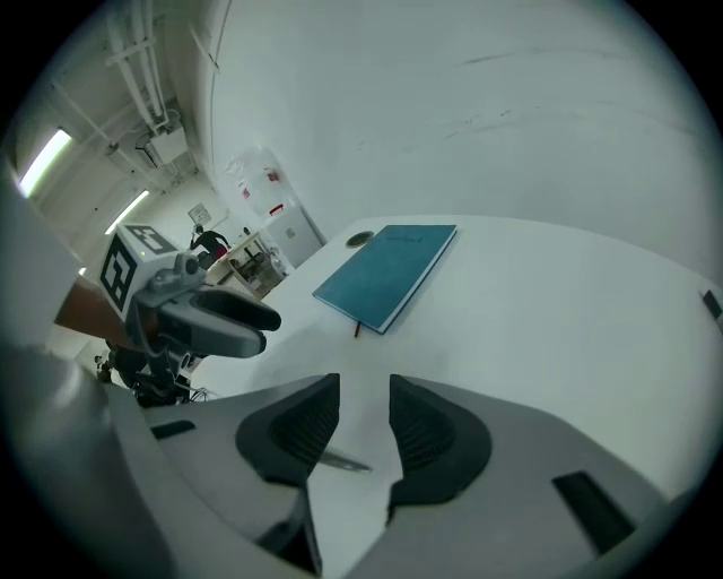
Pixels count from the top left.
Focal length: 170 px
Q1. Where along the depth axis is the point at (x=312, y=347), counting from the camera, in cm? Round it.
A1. I'd estimate 20 cm.

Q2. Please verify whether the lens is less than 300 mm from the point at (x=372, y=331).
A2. yes

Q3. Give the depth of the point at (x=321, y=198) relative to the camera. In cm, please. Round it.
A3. Approximately 88 cm.

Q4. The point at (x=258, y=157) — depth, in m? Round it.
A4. Looks like 0.84 m.

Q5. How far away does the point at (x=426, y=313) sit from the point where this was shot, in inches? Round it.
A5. 7 in from the camera.

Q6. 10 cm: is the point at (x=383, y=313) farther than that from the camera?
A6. yes

